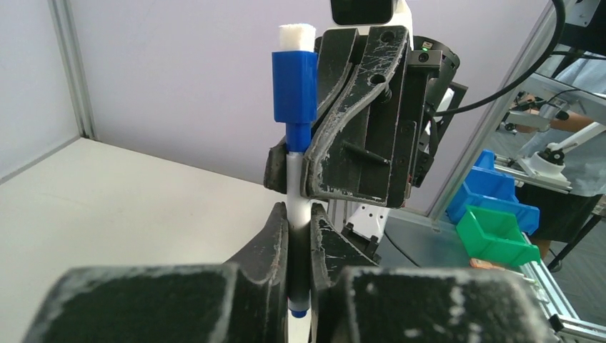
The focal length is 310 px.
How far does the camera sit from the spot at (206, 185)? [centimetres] 78.9cm
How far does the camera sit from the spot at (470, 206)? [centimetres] 81.2cm
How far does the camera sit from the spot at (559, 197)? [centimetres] 120.9cm
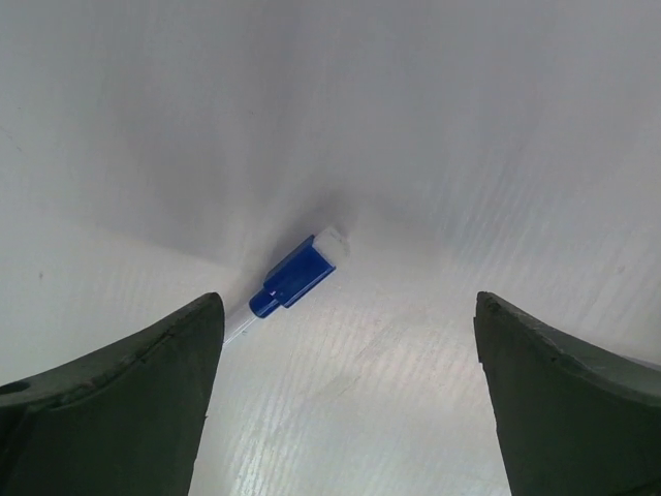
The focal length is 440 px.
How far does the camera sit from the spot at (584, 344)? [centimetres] 9.4cm
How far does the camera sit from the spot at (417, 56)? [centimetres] 13.8cm
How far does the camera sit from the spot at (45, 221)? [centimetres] 16.5cm
